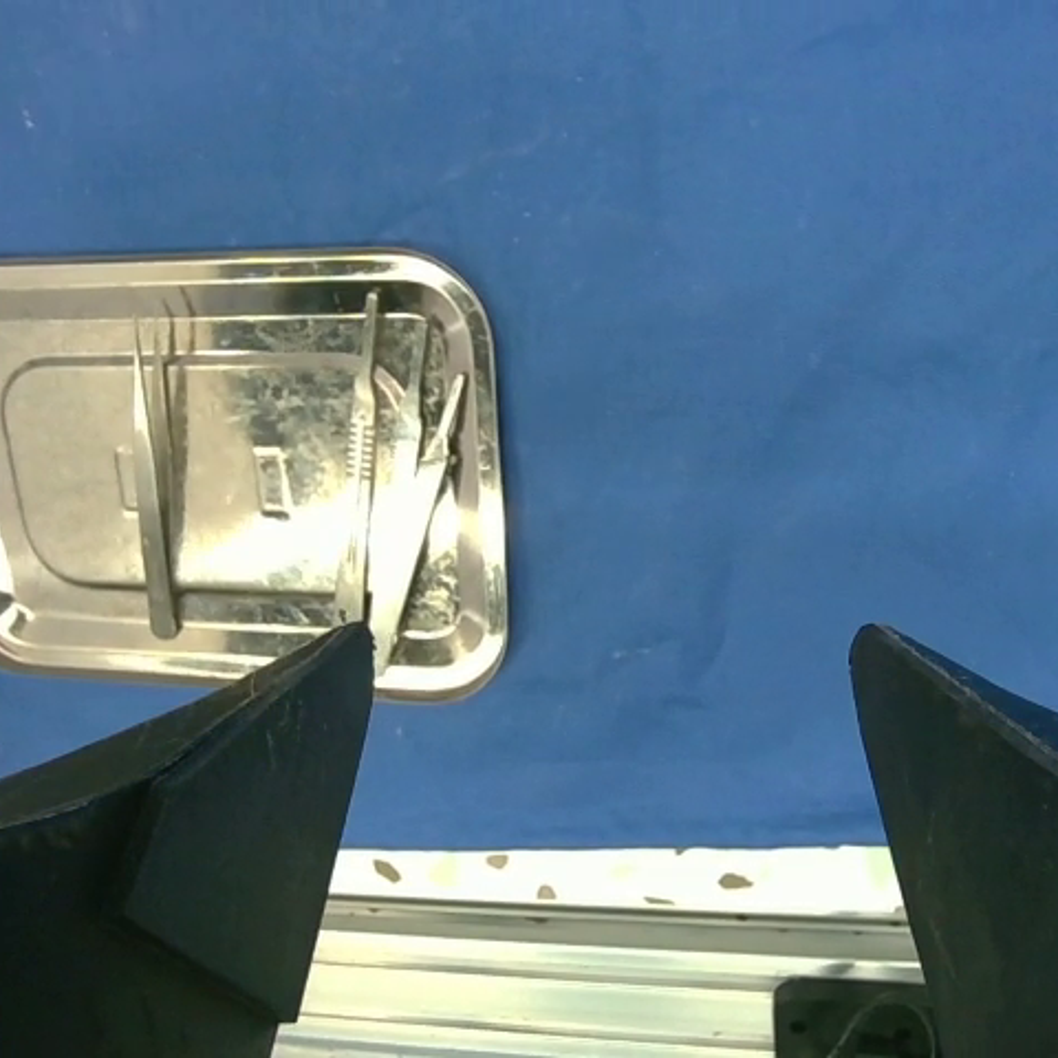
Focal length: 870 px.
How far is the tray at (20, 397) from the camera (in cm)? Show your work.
Physical span ≈ 16.4 cm
Opposite edges: (201, 258), (201, 679)
Span in the image = 679 - 258 = 421 px
Depth = focal length × physical span / span in the image = 870 × 16.4 / 421 = 33.9 cm
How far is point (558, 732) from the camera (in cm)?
33.1
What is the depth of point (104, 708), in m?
0.367
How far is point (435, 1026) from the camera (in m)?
0.387
